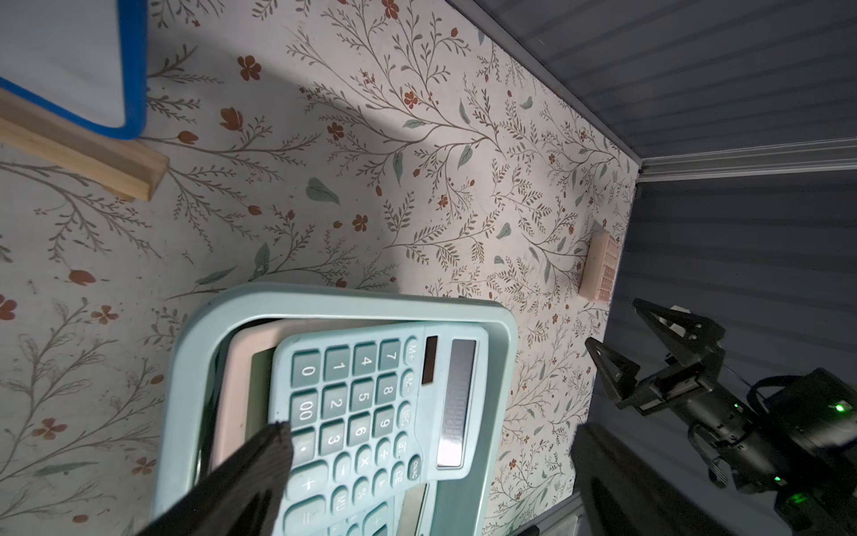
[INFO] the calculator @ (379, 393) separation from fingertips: 10.2 centimeters
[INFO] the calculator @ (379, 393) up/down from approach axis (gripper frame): down by 6.4 centimeters
